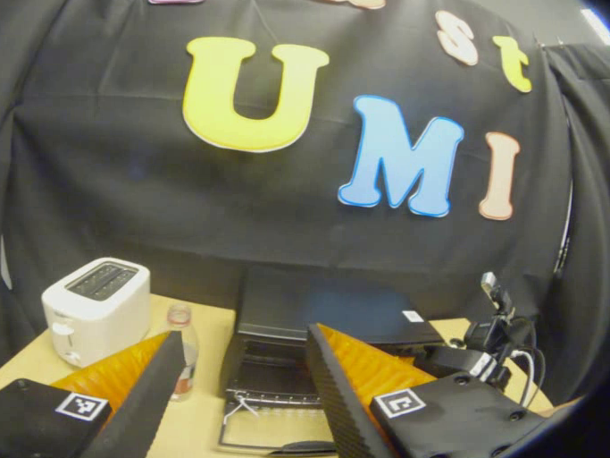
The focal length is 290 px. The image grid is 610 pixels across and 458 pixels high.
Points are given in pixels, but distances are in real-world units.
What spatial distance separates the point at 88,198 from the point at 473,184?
43.38 inches

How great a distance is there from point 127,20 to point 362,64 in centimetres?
67.4

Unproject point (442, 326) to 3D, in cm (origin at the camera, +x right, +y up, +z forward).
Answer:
(47.5, -36.5, 82.8)

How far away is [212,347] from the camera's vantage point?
0.563 m

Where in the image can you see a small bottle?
[187,369]

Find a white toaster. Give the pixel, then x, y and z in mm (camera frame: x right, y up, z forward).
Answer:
(96, 309), at (-303, -149, 333)

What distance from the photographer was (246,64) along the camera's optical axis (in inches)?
23.06

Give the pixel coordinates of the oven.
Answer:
[323,306]

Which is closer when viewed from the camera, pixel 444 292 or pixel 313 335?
pixel 313 335

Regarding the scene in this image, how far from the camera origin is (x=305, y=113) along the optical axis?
629 millimetres

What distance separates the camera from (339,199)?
0.715 metres

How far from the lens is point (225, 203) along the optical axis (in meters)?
0.661

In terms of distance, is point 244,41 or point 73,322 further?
point 244,41

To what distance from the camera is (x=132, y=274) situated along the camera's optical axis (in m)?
0.481

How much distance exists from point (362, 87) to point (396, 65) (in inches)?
5.39

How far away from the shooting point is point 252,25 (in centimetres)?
55.3

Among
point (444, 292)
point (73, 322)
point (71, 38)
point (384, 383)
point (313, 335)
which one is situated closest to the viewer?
point (384, 383)

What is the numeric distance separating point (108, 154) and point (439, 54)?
0.989 meters

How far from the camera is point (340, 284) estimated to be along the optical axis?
1.959 feet

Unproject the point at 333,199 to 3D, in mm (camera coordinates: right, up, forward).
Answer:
(73, 81, 711)
